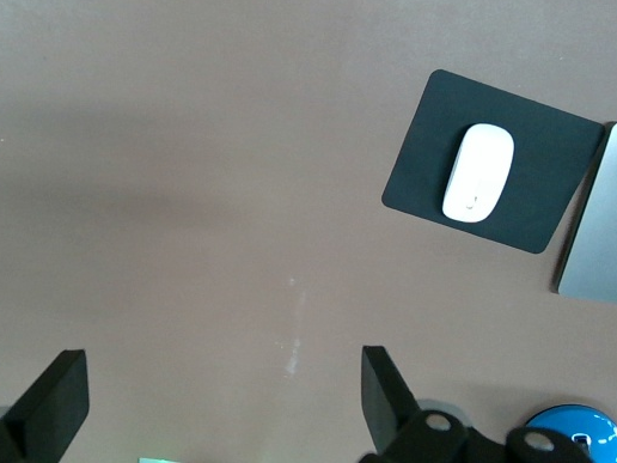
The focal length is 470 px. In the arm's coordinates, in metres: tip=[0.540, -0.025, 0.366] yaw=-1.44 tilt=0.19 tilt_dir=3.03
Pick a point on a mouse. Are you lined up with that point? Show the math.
Mouse: at (477, 171)
Spot straight below the gripper: (260, 147)
Gap right in the image ≈ 0.235 m
Gap up in the image ≈ -0.025 m
Image right, in the arm's axes = (cos(yaw), sin(yaw)) = (cos(-1.44), sin(-1.44)) = (0.130, -0.991)
Image up, in the arm's axes = (-sin(yaw), cos(yaw)) = (0.991, 0.130)
Move = gap right × image right + gap up × image up = 0.235 × (0.130, -0.991) + (-0.025) × (0.991, 0.130) = (0.006, -0.236) m
Target = tip + move = (0.540, -0.025) + (0.006, -0.236) = (0.546, -0.261) m
Length of the move = √(0.006² + (-0.236)²) = 0.236 m
Lined up (within 0.02 m)? 0.236 ≥ 0.02, so no
